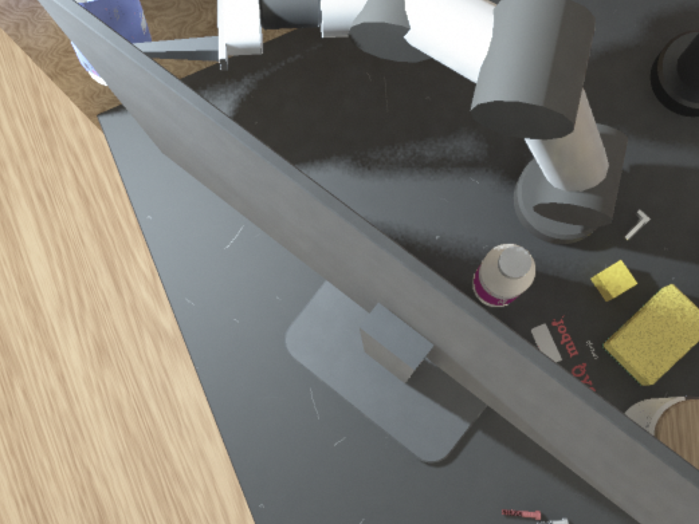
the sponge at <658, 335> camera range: 94.7 centimetres
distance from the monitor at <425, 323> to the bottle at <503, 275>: 24.6 centimetres
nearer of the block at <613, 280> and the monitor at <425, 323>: the monitor
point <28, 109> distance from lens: 198.2 centimetres
